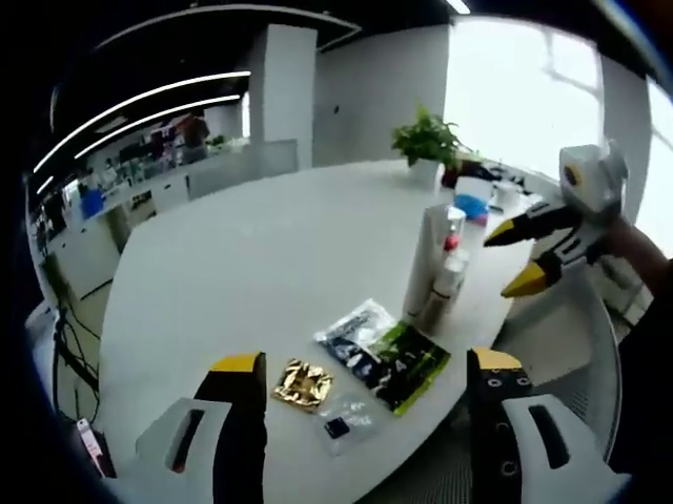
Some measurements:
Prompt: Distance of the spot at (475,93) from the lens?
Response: Roughly 154.1cm from the viewpoint.

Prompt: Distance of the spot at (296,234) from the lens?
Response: Roughly 54.3cm from the viewpoint.

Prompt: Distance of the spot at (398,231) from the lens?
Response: Roughly 57.6cm from the viewpoint.

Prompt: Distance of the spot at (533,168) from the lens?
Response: Roughly 150.7cm from the viewpoint.

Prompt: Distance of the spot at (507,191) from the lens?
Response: Roughly 89.0cm from the viewpoint.

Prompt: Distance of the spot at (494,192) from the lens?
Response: Roughly 94.5cm from the viewpoint.

